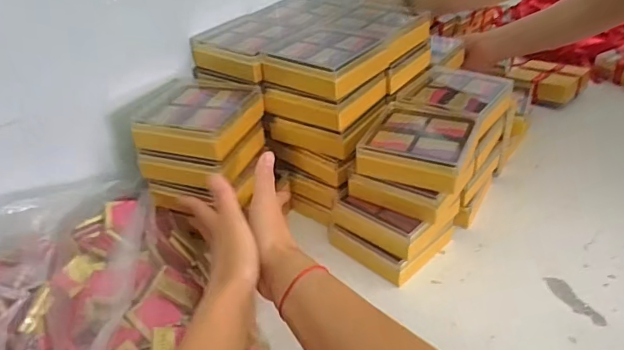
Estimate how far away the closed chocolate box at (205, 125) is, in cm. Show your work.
Edge pixels: (140, 108), (254, 125)
Physical span ≈ 12.0 cm
Span in pixels = √((254 − 140)² + (125 − 108)²) = 115 px
Focal length ≈ 480 px
Distance = focal length × physical span / span in pixels = 480 × 12.0 / 115 = 50.1 cm
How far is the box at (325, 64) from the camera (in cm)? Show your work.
Edge pixels: (264, 56), (384, 69)
Physical span ≈ 13.0 cm
Span in pixels = √((384 − 264)² + (69 − 56)²) = 121 px
Distance = focal length × physical span / span in pixels = 480 × 13.0 / 121 = 51.6 cm
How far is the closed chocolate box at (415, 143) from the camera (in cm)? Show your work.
Edge pixels: (358, 143), (474, 168)
Physical span ≈ 12.2 cm
Span in pixels = √((474 − 358)² + (168 − 143)²) = 119 px
Distance = focal length × physical span / span in pixels = 480 × 12.2 / 119 = 49.2 cm
